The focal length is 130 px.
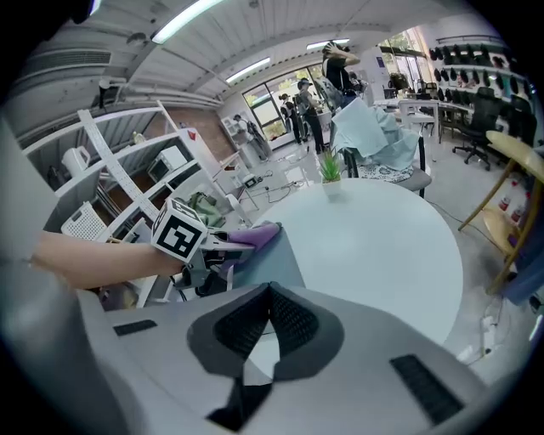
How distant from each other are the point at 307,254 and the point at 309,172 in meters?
2.120

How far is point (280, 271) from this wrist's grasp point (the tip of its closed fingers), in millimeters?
140

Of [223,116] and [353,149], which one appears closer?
[353,149]

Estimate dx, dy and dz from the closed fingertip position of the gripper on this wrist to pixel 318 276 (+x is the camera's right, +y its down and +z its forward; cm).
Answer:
(8.9, 4.7, 10.0)

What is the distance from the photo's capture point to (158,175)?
1214 millimetres

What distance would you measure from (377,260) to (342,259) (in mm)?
60

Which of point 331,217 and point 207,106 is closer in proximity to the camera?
point 331,217

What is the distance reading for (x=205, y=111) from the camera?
3.082 metres

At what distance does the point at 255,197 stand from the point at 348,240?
2.134 m

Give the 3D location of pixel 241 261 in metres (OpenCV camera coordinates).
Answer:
(-0.066, 0.093, 0.271)

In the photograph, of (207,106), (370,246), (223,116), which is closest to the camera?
(370,246)

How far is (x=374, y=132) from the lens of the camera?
1.862 feet

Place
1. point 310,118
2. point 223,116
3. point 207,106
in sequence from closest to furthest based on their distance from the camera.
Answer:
point 310,118 < point 207,106 < point 223,116

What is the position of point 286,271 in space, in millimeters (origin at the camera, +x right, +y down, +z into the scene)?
(27, 98, 230)

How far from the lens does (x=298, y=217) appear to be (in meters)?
0.344

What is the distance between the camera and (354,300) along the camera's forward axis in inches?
6.00

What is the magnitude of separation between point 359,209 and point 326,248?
5.03 inches

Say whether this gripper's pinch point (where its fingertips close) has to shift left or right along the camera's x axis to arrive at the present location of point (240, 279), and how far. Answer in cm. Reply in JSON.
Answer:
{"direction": "left", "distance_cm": 6.3}

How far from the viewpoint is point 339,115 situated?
0.671 metres

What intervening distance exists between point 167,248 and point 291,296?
183 millimetres

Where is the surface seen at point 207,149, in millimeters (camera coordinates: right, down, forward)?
(-1056, -1163, 1834)

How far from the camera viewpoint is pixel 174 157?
1.176m

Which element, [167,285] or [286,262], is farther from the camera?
[167,285]

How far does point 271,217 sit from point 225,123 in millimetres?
4843

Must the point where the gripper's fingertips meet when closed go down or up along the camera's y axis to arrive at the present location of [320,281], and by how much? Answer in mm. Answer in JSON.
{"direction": "down", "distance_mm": 53}

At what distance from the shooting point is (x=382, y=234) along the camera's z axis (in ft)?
0.649

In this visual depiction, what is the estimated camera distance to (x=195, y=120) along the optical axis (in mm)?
2593
